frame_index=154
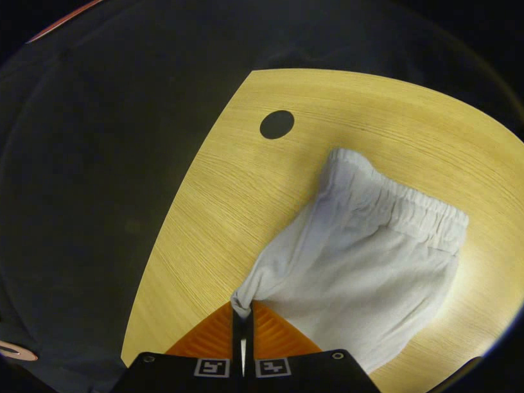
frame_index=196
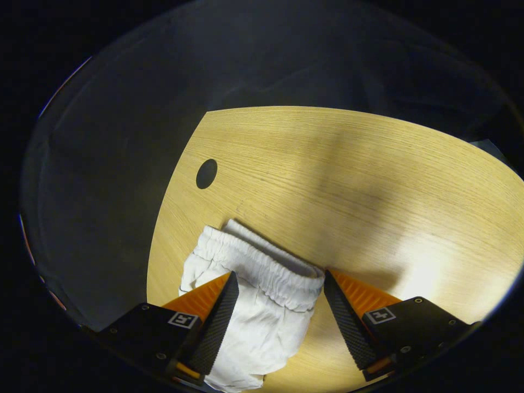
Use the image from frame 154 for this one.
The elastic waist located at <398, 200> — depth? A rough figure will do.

0.17 m.

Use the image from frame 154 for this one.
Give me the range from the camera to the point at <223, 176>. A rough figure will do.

0.31 m.

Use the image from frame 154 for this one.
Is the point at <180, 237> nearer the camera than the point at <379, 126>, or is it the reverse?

The point at <379, 126>.

